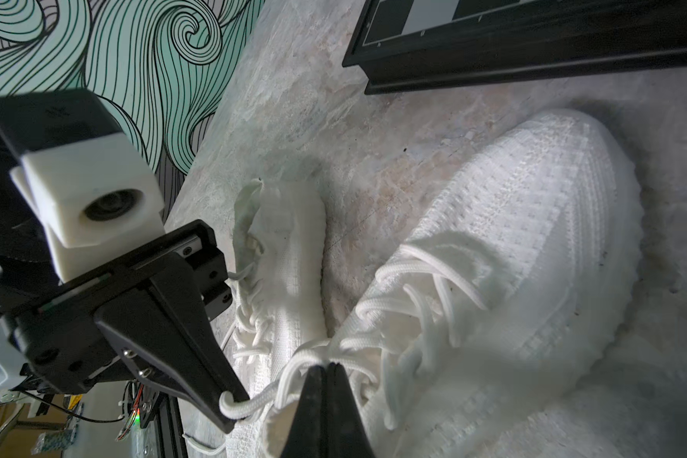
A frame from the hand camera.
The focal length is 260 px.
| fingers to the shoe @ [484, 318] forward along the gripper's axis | 2.0 centimetres. |
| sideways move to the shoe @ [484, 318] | 6.7 centimetres right. |
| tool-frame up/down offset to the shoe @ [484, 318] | 0.8 centimetres up. |
